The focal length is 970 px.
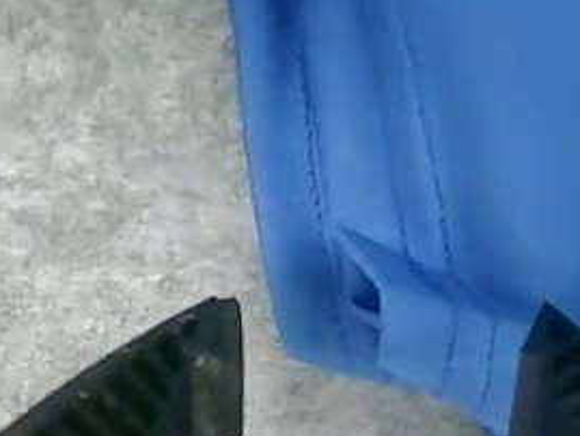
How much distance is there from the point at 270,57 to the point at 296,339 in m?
0.050

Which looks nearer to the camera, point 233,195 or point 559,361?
point 559,361

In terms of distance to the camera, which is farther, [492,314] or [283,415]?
[283,415]

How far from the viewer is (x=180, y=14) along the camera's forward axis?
5.71 inches

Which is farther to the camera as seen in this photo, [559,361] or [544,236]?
[544,236]

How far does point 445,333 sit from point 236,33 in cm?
5.6

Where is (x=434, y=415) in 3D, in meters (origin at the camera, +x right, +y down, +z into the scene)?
(0.027, 0.036, 0.181)

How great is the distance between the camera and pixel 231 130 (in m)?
0.154

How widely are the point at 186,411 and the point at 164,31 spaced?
59mm

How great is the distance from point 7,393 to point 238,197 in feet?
0.197

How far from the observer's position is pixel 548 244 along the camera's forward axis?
0.522 feet

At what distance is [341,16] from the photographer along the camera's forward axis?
5.65 inches

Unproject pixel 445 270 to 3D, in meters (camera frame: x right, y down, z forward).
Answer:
(0.026, 0.009, 0.160)

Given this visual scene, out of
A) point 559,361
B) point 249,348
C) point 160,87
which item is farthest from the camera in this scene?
point 249,348

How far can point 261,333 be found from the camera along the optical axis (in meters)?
0.173

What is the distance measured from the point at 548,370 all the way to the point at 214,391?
41mm

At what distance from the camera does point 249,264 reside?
0.166m

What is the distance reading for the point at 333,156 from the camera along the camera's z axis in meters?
0.153

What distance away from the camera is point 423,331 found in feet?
0.496

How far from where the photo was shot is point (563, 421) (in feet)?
0.344

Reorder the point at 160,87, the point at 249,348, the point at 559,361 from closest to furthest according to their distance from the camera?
1. the point at 559,361
2. the point at 160,87
3. the point at 249,348

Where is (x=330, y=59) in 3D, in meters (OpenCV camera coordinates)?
(0.006, -0.024, 0.146)
